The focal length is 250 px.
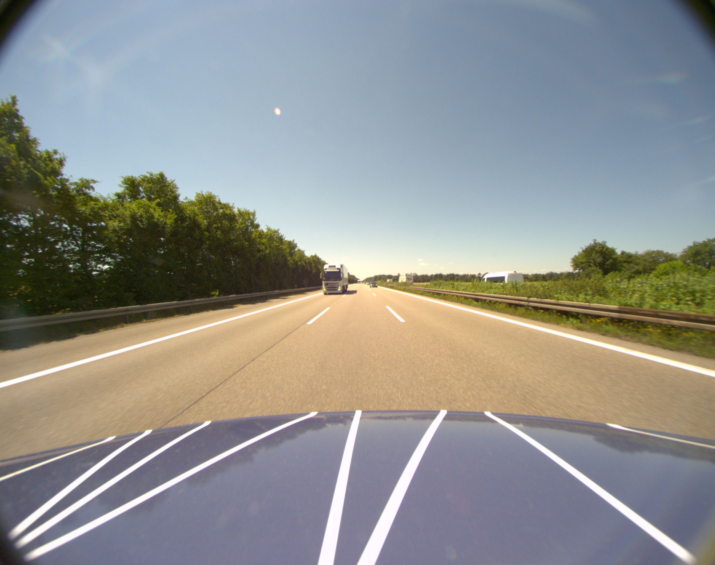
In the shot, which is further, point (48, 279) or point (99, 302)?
point (99, 302)

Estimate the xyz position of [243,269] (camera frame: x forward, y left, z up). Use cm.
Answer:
(2717, 1247, 166)

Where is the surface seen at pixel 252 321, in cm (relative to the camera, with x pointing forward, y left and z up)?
(1118, 474, -162)

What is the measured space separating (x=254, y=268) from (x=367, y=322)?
22.8m

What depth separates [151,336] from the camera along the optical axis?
839 centimetres

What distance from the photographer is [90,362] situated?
578 cm

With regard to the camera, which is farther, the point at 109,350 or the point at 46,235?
the point at 46,235

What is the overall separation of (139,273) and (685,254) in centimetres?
13352

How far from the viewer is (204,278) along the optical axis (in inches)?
800

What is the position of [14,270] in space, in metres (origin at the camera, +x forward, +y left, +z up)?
(8.76, 12.03, 0.52)

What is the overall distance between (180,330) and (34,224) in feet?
22.9

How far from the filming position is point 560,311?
8173mm

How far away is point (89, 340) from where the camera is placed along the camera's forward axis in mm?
8280

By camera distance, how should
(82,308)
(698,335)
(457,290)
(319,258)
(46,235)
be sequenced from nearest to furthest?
(698,335)
(46,235)
(82,308)
(457,290)
(319,258)

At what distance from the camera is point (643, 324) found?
19.0 ft

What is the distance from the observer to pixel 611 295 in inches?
336

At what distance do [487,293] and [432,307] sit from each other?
3.00 meters

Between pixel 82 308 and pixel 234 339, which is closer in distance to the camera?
pixel 234 339

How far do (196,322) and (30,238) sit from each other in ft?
21.5

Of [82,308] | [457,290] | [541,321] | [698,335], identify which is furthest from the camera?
[457,290]

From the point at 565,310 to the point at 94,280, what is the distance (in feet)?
62.9

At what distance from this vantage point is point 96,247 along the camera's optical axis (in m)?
12.2

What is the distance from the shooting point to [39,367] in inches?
215
